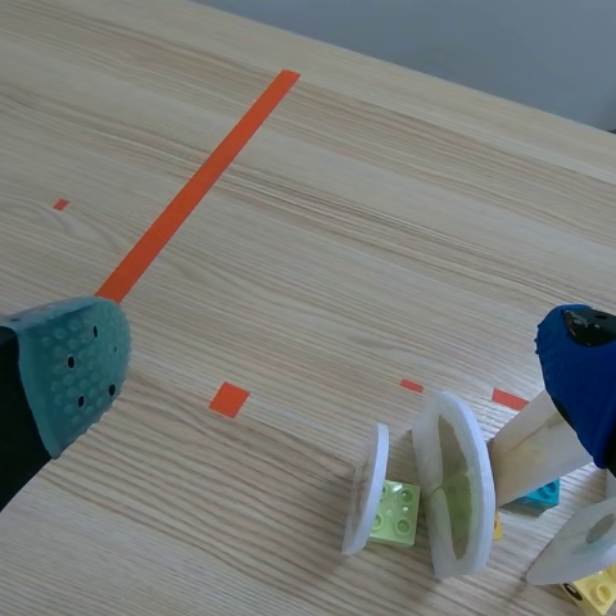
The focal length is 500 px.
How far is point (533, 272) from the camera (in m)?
0.401
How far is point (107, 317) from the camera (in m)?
0.104
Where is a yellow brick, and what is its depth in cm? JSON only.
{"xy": [594, 593], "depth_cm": 27.2}
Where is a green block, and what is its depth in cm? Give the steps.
Location: (394, 522)
Edges: (391, 544), (401, 482)
Size in the image = sqrt((401 - 391)**2 + (544 - 482)**2) = 63 px
True size ~ 3.4 cm
Depth = focal length * true size / size in the image = 500 * 3.4 / 63 = 27.0 cm
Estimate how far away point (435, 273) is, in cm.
39.2
